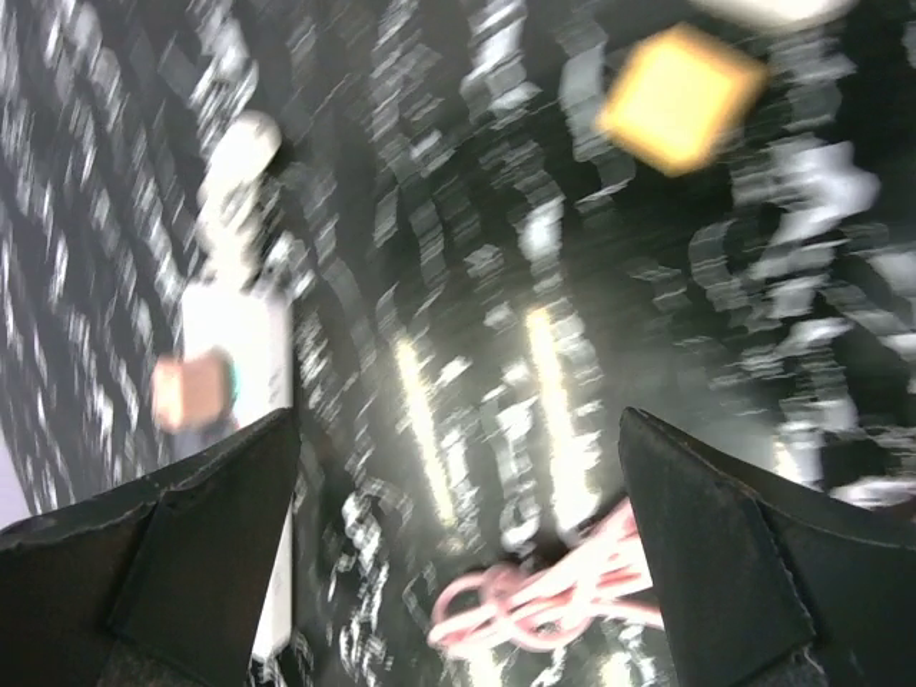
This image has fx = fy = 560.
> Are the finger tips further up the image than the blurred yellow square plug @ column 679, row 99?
No.
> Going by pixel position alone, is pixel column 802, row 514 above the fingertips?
No.
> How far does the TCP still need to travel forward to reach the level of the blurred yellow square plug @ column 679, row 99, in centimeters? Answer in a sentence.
The approach depth from the fingertips to the blurred yellow square plug @ column 679, row 99 is about 14.6 cm.
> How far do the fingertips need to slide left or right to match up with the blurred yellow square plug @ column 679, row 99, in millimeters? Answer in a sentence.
To line the gripper up with the blurred yellow square plug @ column 679, row 99, it needs to move 92 mm right.
